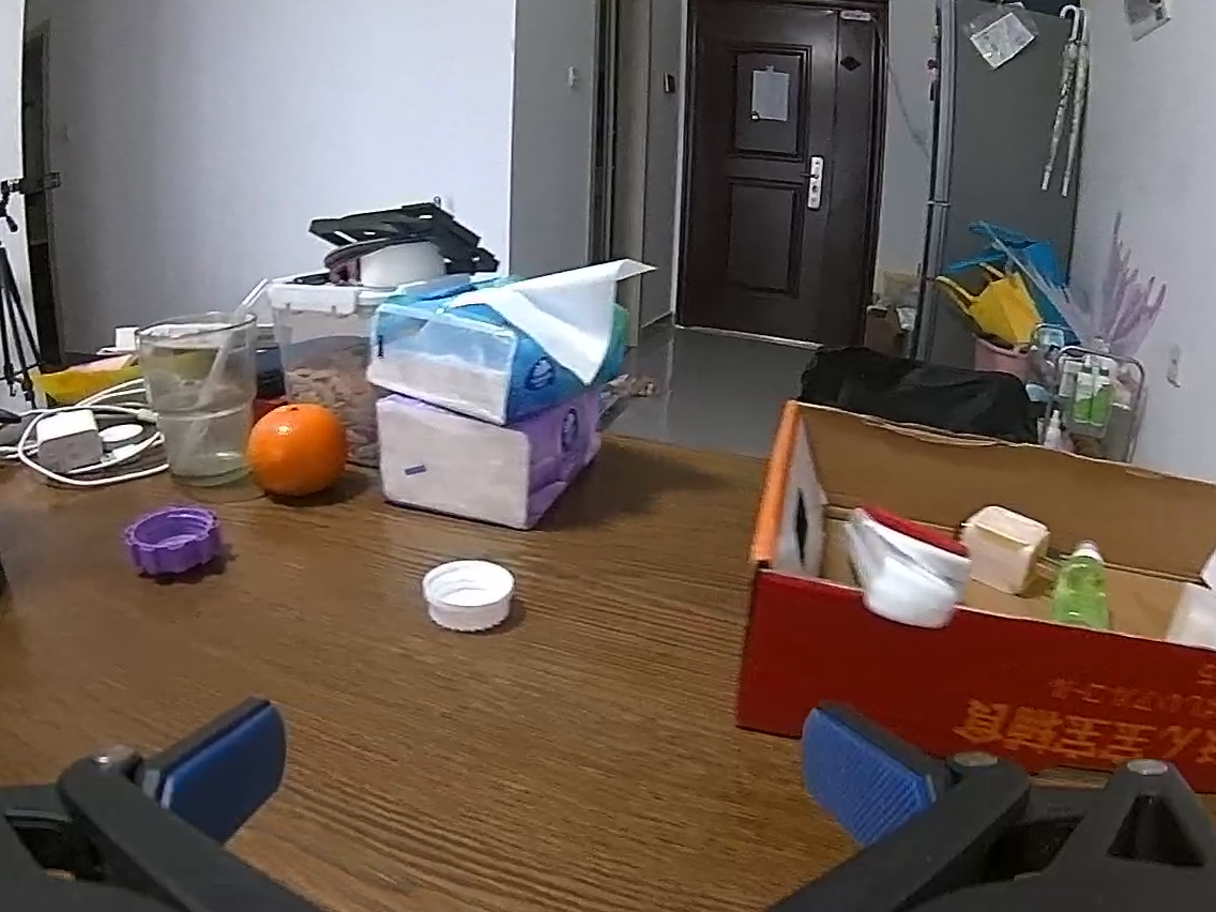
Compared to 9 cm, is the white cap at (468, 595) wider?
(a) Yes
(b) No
b
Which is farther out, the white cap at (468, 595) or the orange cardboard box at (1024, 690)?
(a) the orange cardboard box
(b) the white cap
b
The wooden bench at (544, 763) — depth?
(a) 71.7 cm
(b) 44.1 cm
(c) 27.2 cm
c
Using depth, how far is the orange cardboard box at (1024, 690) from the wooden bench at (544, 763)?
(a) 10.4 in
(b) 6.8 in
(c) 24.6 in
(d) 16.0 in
b
